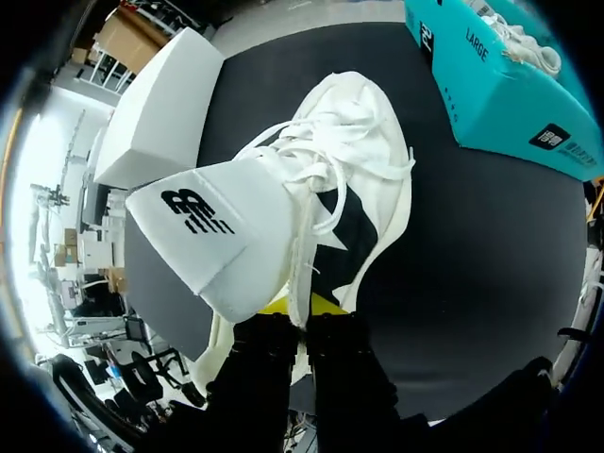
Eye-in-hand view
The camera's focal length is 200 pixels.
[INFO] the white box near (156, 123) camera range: 8.6 inches
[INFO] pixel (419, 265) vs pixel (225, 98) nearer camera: pixel (419, 265)
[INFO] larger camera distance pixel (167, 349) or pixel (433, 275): pixel (167, 349)
